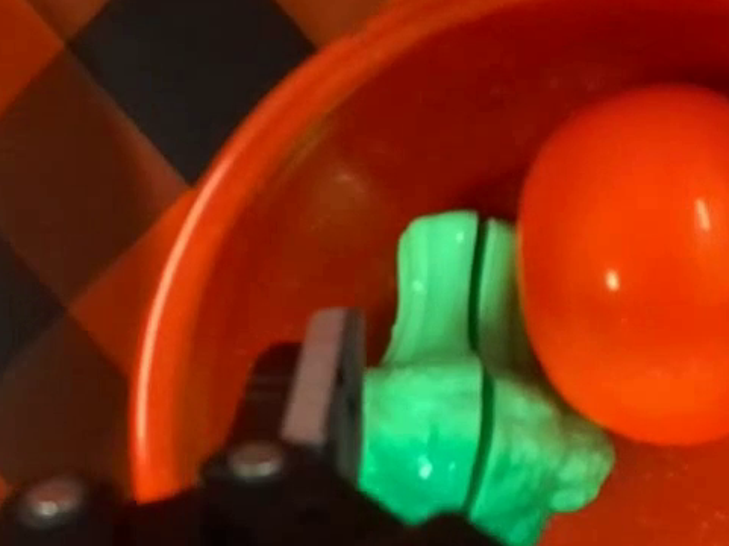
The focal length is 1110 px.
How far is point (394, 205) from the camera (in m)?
0.208
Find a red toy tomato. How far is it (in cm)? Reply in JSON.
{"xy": [650, 223], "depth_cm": 17.2}
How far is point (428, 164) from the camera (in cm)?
20.6
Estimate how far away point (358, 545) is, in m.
0.099
